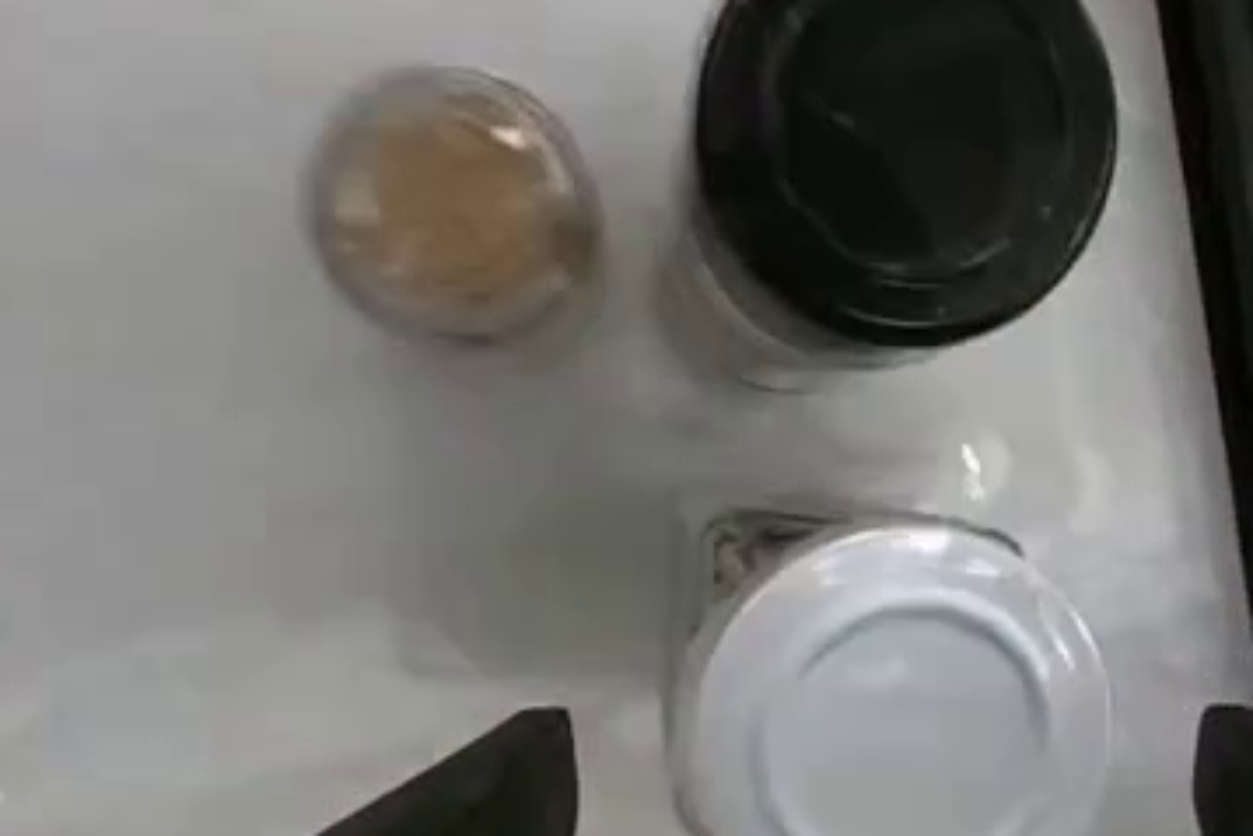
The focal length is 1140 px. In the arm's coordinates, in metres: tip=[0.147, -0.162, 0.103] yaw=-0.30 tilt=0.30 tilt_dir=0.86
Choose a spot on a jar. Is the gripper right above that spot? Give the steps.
Jar: at (901, 729)
Spot straight below the gripper: (878, 734)
Error right in the image ≈ 0.003 m
Error up in the image ≈ 0.000 m
Image right, in the arm's axes = (cos(yaw), sin(yaw)) = (cos(-0.30), sin(-0.30)) = (0.955, -0.296)
Image up, in the arm's axes = (-sin(yaw), cos(yaw)) = (0.296, 0.955)
Move = error right · image right + error up · image up = 0.003 · (0.955, -0.296) + 0.000 · (0.296, 0.955) = (0.003, -0.001) m
New position = tip + move = (0.147, -0.162) + (0.003, -0.001) = (0.150, -0.163) m
Length of the move = √(0.003² + (-0.001)²) = 0.003 m
Lined up (within 0.02 m)? 0.003 < 0.02, so yes
